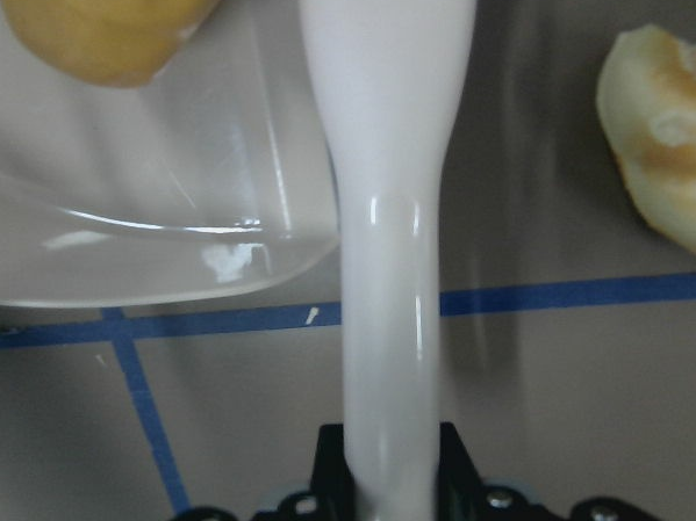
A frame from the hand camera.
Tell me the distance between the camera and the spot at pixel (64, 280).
7.3 in.

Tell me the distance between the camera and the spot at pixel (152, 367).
8.8 in.

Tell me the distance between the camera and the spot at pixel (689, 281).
7.1 in.

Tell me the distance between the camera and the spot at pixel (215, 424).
9.1 in.

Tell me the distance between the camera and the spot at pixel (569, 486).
8.6 in.

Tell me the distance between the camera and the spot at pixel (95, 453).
9.8 in.

